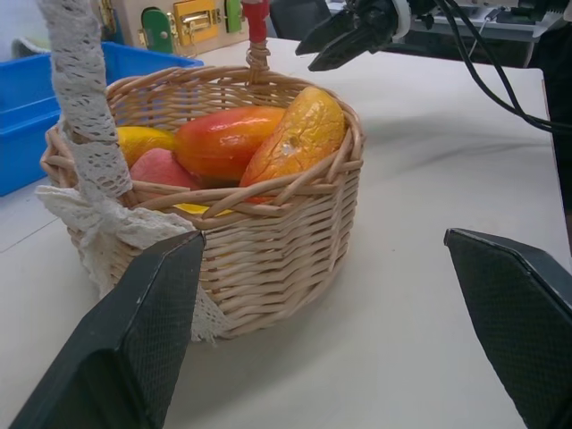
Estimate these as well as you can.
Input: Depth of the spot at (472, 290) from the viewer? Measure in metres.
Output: Roughly 0.089 metres.
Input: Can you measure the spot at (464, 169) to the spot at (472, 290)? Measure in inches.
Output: Roughly 12.5 inches.
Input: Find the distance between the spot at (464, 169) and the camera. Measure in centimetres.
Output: Roughly 36.7 centimetres.
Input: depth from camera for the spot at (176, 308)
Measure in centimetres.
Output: Roughly 7.7 centimetres.
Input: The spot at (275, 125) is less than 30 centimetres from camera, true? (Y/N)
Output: Y.
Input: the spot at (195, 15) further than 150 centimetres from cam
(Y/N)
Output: N.
